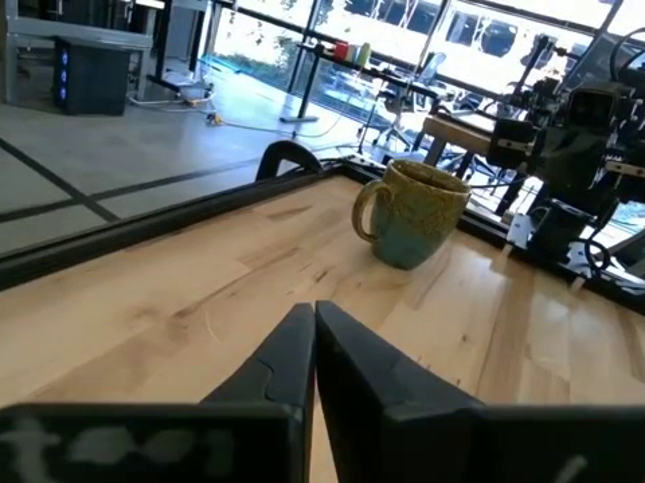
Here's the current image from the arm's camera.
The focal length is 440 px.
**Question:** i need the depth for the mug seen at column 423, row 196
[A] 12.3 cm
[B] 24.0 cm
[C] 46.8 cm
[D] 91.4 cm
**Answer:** C

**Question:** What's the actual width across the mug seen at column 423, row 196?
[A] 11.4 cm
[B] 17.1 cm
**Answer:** A

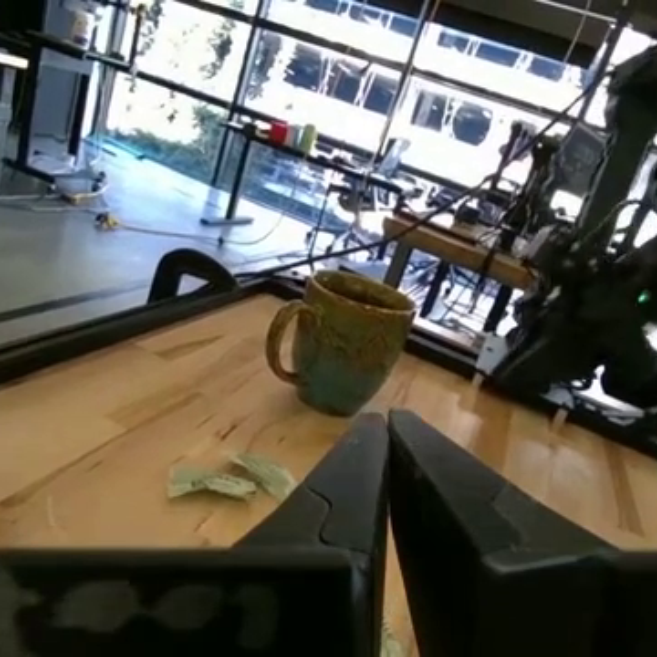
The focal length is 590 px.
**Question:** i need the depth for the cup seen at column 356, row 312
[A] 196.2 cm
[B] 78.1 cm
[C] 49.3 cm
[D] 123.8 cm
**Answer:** C

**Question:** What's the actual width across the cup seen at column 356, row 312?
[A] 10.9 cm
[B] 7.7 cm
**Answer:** A

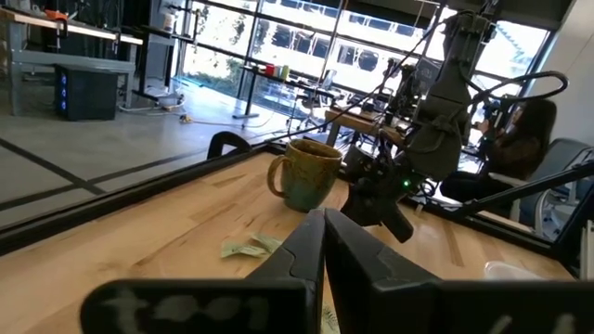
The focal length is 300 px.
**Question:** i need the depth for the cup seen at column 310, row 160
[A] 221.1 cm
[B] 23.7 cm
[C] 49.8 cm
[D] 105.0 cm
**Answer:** C

